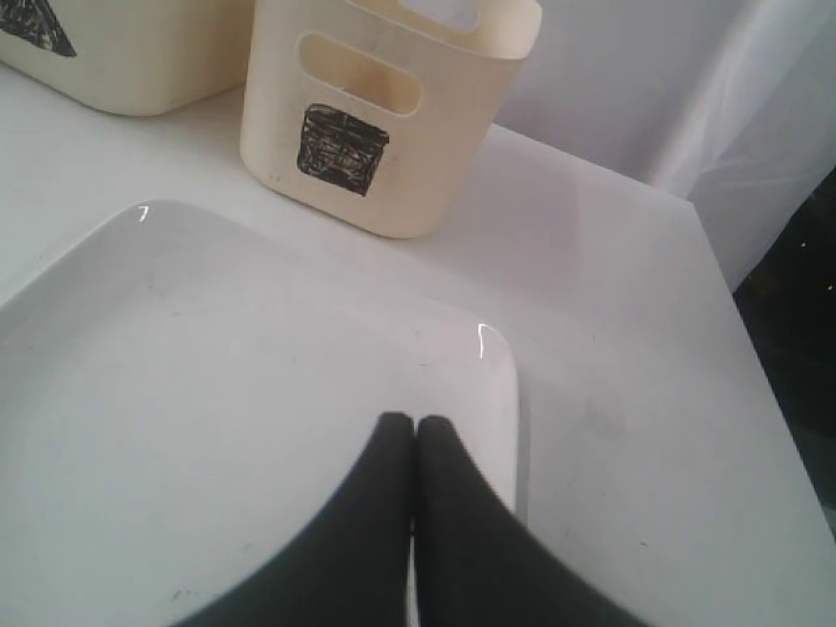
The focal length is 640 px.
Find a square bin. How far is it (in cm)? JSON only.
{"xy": [380, 196], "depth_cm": 44.5}
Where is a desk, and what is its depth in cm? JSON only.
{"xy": [614, 393], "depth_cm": 42.1}
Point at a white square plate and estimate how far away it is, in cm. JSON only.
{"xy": [197, 433], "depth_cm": 29.8}
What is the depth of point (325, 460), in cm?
30.9
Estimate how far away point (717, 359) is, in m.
0.493
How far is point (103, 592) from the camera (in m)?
0.237
